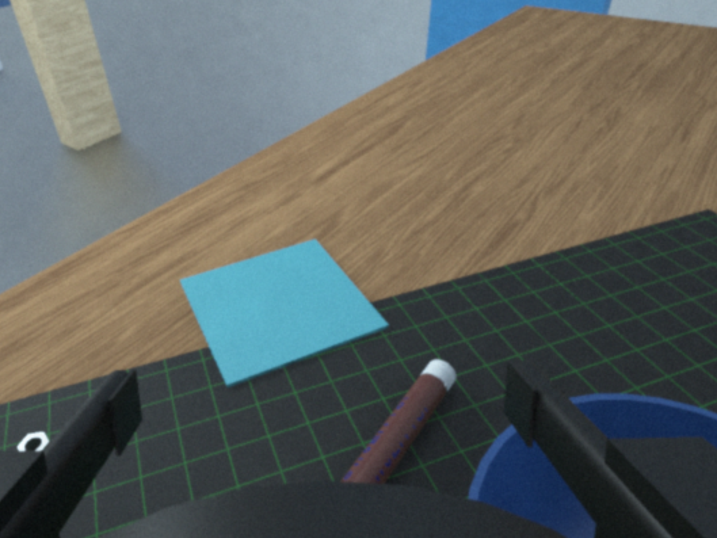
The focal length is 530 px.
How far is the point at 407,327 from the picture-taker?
12.87 inches

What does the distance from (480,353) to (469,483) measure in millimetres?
84

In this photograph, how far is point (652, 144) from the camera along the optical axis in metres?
0.530

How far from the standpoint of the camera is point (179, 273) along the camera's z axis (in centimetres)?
36.5

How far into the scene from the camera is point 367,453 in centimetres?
24.0

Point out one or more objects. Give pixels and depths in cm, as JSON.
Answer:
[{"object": "nut", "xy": [34, 442], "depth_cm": 25.0}, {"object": "tile", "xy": [278, 311], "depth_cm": 33.2}, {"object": "marker", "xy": [403, 426], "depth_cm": 25.2}]

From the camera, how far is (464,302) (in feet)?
1.134

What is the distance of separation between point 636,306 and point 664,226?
10.4 cm

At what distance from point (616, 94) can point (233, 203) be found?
0.455 meters

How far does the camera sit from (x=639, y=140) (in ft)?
1.763

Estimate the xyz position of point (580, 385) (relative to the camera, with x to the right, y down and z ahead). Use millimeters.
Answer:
(118, 63, 295)

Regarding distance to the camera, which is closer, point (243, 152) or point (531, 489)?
point (531, 489)

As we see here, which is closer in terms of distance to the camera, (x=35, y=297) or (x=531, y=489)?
(x=531, y=489)

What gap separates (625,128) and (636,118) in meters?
0.030

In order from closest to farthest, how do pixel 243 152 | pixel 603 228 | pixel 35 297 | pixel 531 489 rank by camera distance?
pixel 531 489, pixel 35 297, pixel 603 228, pixel 243 152

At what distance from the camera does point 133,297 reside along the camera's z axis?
344 millimetres

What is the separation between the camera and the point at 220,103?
2299 millimetres

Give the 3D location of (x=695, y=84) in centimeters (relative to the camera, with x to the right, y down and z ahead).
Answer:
(37.9, -20.8, 65.2)
